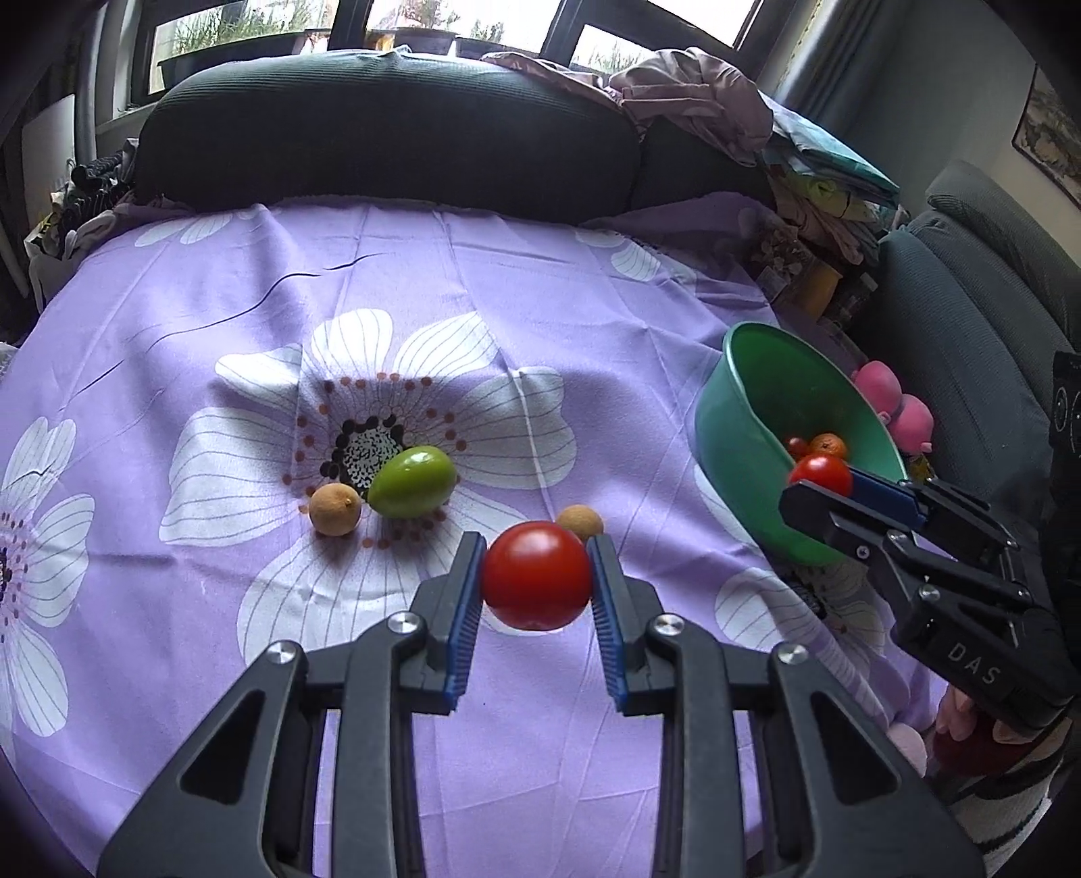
[INFO] the green fruit @ (414,483)_width: 3.2 cm
